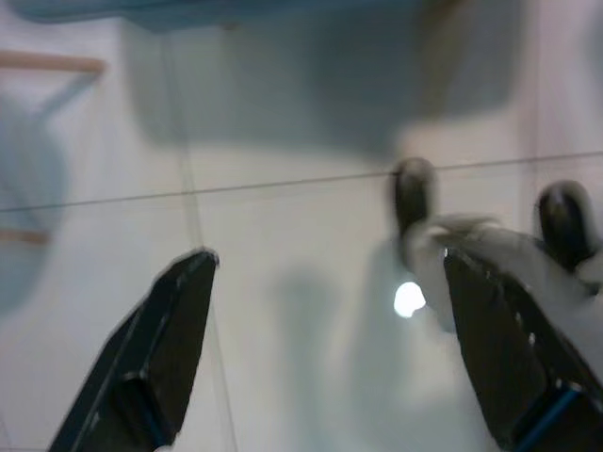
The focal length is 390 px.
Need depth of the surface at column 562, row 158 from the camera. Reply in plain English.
Depth: 59.3 centimetres.
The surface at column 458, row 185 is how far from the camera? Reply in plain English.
Looks like 62.0 centimetres.
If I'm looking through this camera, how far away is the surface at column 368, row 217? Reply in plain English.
Around 64.2 centimetres.
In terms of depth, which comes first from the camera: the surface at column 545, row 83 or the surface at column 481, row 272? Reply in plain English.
It looks like the surface at column 481, row 272 is nearer.
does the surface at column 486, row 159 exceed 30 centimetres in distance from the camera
Yes.
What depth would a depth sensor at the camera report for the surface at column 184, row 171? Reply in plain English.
Around 69.1 centimetres.
